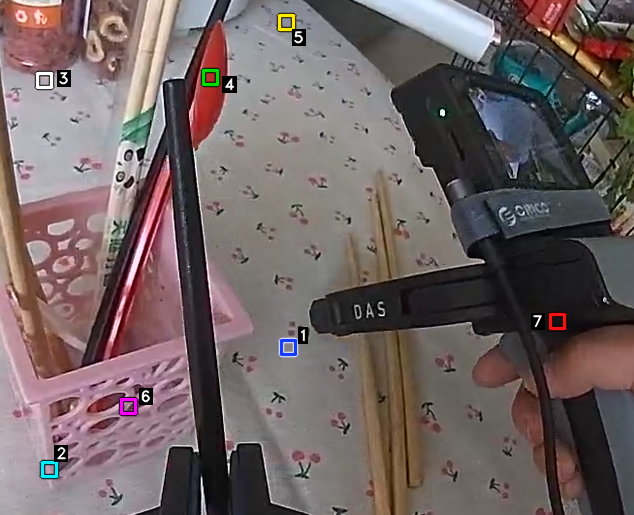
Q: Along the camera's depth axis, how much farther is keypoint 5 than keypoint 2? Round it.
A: 35 cm.
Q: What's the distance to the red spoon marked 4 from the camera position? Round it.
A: 20 cm.
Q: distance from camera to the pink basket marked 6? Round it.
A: 20 cm.
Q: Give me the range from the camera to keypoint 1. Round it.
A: 32 cm.
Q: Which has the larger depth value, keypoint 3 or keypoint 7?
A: Keypoint 3.
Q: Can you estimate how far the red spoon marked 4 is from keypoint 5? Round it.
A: 40 cm.
